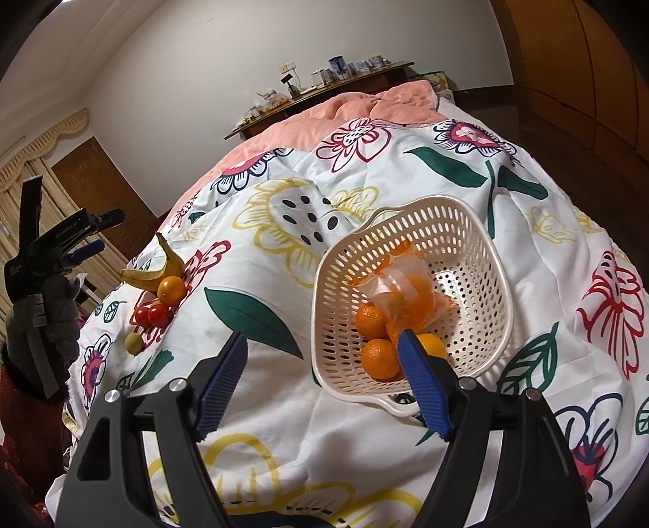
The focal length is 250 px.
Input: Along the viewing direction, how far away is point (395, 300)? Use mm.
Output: 202 mm.
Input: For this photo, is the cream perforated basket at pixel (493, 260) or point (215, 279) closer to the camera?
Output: The cream perforated basket at pixel (493, 260).
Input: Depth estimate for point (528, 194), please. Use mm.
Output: 261 mm.
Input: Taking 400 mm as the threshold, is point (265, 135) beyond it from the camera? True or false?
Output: True.
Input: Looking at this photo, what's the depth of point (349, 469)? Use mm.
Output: 107 mm.
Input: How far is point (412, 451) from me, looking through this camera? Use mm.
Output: 116 mm.
